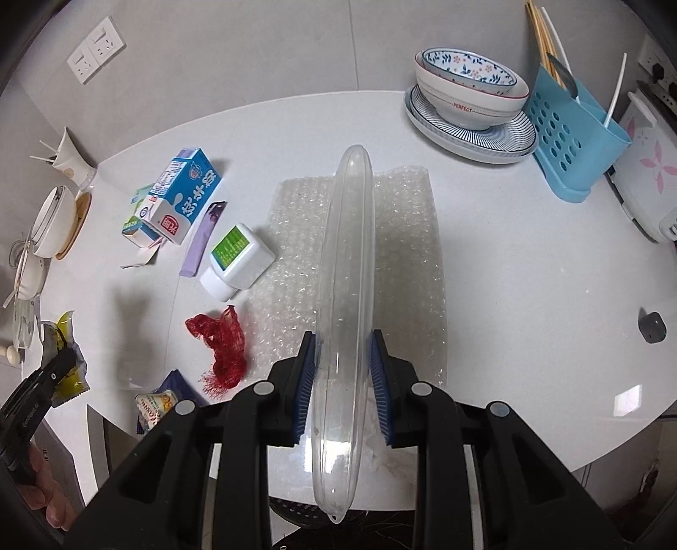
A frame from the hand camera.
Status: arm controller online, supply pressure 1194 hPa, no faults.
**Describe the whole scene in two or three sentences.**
A white table with rounded edges stands against a grey wall, with a sheet of bubble wrap in the middle. Cartons, a white bottle, a red net and some packets are on the left, while stacked bowls and plates and a blue utensil caddy are toward the back right. Black gripper jaws reach in from the bottom, and another gripper is visible at the left edge.

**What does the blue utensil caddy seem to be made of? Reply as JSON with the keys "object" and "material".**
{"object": "blue utensil caddy", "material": "plastic"}

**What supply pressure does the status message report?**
1194 hPa

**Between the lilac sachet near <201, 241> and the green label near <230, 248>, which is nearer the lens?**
Between the green label near <230, 248> and the lilac sachet near <201, 241>, the lens is nearest to the green label.

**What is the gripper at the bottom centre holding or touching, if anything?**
It is holding a long, clear, see-through object with rounded ends between its jaws.

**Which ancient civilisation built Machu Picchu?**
Machu Picchu was built by the Inca, though in the 15th century rather than in ancient times.

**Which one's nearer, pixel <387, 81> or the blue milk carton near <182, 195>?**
From the camera's viewpoint, the closer of pixel <387, 81> and the blue milk carton near <182, 195> is the blue milk carton near <182, 195>.

